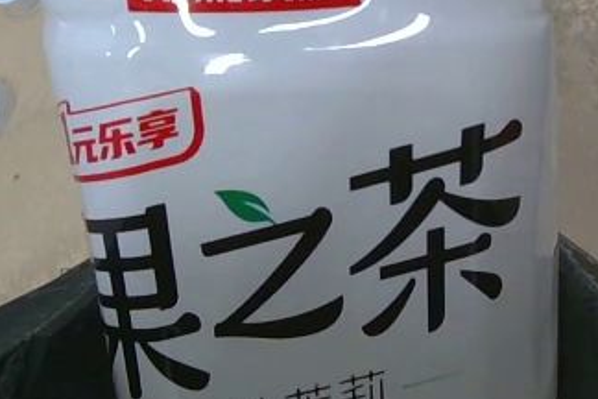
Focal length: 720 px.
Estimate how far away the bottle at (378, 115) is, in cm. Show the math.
Physical size ≈ 6.1 cm
Edge pixels: (64, 122), (549, 112)
Size in pixels = √((549 - 64)² + (122 - 112)²) = 485 px
Distance from the camera = focal length × physical size / size in pixels = 720 × 6.1 / 485 = 9.1 cm
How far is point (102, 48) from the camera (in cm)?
8.4
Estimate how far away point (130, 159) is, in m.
0.086
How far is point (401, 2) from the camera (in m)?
0.084
